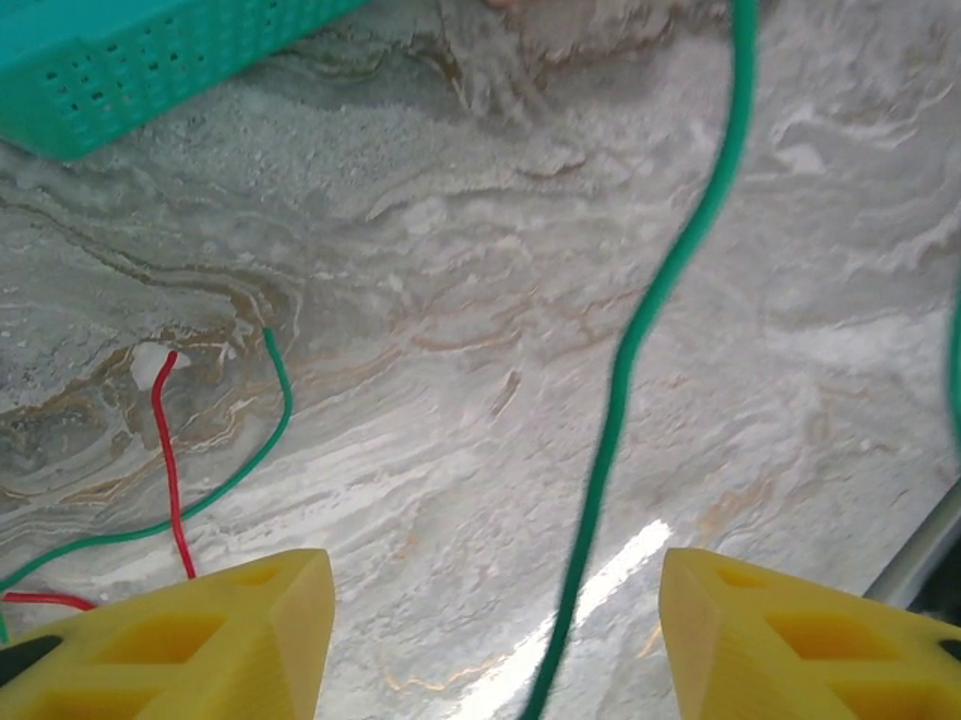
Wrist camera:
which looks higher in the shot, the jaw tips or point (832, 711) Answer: The jaw tips
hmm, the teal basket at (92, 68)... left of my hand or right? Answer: Left
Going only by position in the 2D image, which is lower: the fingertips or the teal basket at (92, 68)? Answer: The fingertips
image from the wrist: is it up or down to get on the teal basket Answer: Up
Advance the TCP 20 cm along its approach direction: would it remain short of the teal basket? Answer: No
